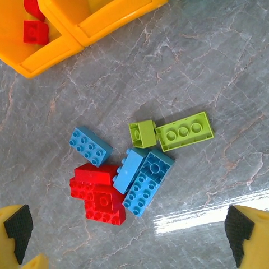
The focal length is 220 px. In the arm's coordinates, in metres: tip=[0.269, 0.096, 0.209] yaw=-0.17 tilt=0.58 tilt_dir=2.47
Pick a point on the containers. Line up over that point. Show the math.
Containers: pixel (29, 62)
Spot straight below the gripper: (208, 137)
Gap right in the image ≈ -0.249 m
Gap up in the image ≈ 0.094 m
Image right, in the arm's axes = (cos(yaw), sin(yaw)) = (cos(-0.17), sin(-0.17)) = (0.986, -0.169)
Image up, in the arm's axes = (-sin(yaw), cos(yaw)) = (0.169, 0.986)
Move = gap right × image right + gap up × image up = -0.249 × (0.986, -0.169) + 0.094 × (0.169, 0.986) = (-0.230, 0.135) m
Target = tip + move = (0.269, 0.096) + (-0.230, 0.135) = (0.039, 0.231) m
Distance to move = √((-0.230)² + 0.135²) = 0.267 m
Already lined up (within 0.02 m)? 0.267 ≥ 0.02, so no
